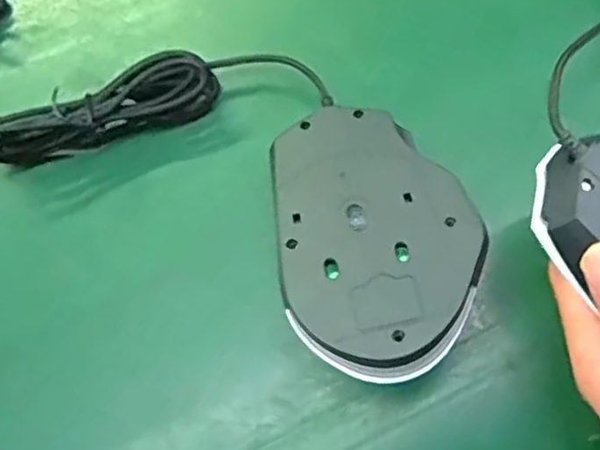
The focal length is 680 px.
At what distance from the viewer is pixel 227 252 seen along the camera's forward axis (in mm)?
307

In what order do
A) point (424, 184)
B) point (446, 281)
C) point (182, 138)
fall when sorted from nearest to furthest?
point (446, 281) → point (424, 184) → point (182, 138)

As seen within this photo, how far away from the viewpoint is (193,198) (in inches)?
12.50

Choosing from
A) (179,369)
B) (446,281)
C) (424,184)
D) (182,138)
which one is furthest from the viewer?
(182,138)

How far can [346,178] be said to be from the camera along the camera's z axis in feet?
0.875

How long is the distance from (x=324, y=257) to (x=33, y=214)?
0.496ft

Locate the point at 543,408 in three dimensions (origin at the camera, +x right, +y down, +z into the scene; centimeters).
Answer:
(9.7, 7.3, 26.0)

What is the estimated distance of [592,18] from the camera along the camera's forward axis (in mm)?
307

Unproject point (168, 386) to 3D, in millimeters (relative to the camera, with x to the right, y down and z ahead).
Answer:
(-53, 67, 294)

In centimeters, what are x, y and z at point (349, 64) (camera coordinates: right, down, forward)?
(2.5, -7.6, 32.8)

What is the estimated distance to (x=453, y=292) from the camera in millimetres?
232

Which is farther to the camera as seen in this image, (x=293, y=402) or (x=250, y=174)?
(x=250, y=174)

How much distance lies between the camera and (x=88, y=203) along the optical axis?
1.077 ft

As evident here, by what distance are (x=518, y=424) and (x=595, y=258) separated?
0.319 feet

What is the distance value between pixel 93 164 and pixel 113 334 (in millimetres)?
79

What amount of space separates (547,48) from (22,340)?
26.9 cm

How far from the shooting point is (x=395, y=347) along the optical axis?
0.734 ft

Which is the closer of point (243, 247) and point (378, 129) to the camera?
point (378, 129)

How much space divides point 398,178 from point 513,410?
10.3cm

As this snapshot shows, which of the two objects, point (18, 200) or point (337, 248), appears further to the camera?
point (18, 200)

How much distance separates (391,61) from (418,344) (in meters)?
0.156

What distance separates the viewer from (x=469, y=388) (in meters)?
0.268

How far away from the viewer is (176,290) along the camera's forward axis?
308 mm
